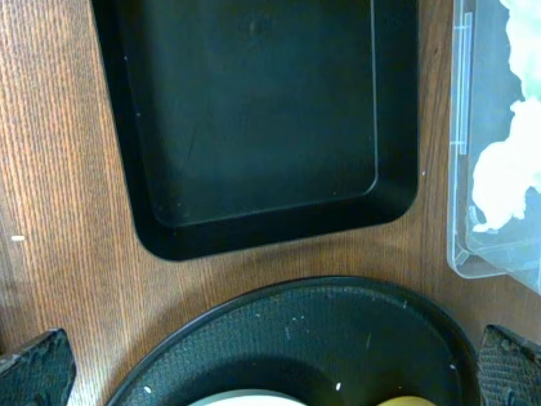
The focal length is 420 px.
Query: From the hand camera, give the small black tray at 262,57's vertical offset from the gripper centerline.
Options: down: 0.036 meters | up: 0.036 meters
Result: up: 0.036 meters
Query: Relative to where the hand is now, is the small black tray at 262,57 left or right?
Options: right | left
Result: left
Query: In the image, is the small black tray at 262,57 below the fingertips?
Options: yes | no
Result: no
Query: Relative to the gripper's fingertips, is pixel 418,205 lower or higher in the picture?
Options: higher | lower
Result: higher
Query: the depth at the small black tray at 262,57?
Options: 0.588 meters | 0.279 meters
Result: 0.279 meters
